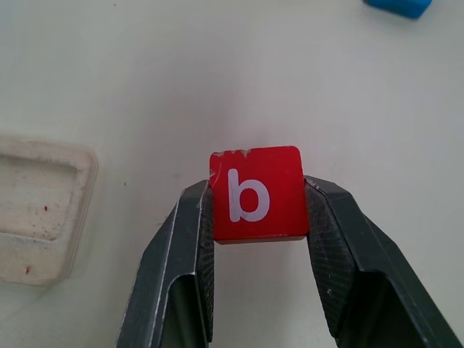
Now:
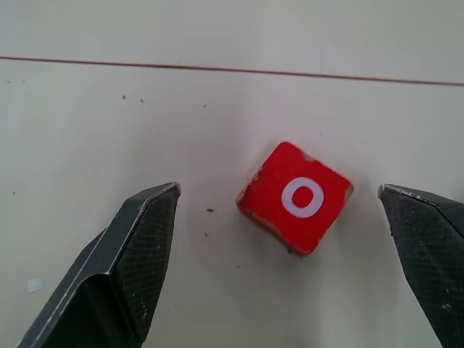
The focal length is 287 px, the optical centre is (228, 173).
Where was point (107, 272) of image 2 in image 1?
on the gripper
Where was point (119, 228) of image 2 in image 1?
on the gripper
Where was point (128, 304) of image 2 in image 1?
on the gripper
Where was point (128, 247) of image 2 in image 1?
on the gripper
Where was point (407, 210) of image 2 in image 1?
on the gripper
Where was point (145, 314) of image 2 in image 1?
on the gripper
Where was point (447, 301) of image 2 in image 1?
on the gripper
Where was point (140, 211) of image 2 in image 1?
on the gripper
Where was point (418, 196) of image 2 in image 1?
on the gripper
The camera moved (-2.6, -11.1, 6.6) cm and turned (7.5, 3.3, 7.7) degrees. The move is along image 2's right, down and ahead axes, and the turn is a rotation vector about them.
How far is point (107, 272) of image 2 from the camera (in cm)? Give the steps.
In image 1: it moves with the camera, so can't triangulate
Depth ≈ 5.7 cm
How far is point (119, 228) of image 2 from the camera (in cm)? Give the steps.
In image 1: it moves with the camera, so can't triangulate
Depth ≈ 6.7 cm
